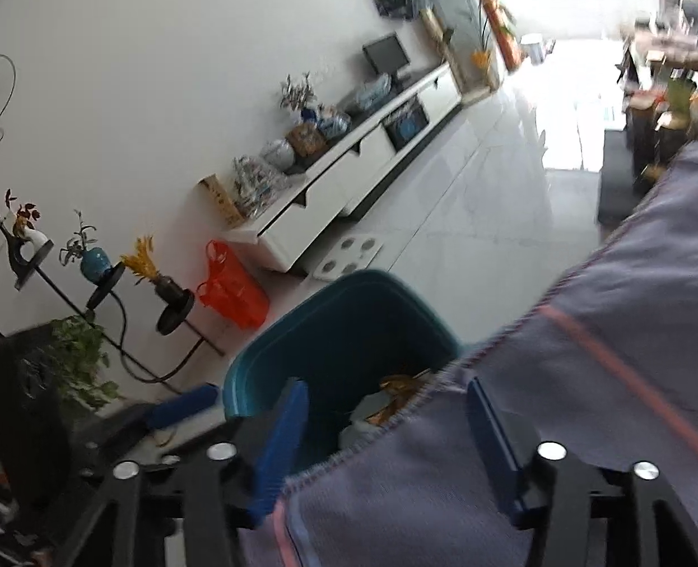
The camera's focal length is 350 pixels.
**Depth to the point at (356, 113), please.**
It's 1927 mm away.

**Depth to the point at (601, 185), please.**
It's 630 mm away.

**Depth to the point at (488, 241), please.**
It's 1243 mm away.

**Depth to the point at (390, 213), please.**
It's 1709 mm away.

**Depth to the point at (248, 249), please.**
It's 1545 mm away.

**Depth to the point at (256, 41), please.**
It's 1532 mm away.

